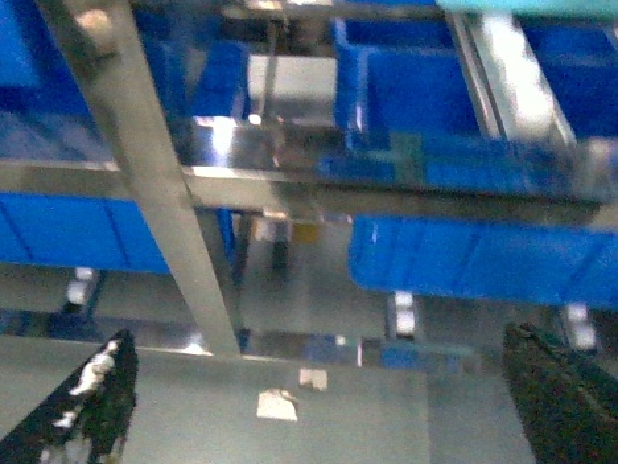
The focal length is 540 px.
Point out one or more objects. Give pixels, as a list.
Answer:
- steel post (128, 123)

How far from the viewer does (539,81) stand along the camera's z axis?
1.171 ft

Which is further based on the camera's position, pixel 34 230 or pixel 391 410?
pixel 391 410

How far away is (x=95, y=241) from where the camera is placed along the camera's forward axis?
0.688 meters

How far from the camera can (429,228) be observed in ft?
2.061

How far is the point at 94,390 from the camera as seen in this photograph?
0.078 metres

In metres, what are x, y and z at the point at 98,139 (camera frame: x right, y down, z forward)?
(-0.122, -0.054, 0.304)

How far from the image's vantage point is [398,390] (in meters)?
0.885

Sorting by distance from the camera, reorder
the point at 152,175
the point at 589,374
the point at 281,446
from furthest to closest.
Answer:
the point at 281,446
the point at 152,175
the point at 589,374

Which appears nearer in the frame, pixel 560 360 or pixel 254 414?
pixel 560 360

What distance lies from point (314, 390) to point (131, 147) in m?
0.690

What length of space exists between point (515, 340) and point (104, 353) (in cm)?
8.0

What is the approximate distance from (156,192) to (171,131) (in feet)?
0.193

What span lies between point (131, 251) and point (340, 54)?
0.442m

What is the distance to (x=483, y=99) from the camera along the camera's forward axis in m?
0.374

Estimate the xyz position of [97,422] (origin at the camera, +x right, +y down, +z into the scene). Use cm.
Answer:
(-3.2, 2.8, 7.8)

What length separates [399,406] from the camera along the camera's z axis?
0.872 m

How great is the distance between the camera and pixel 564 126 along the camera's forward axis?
0.335m
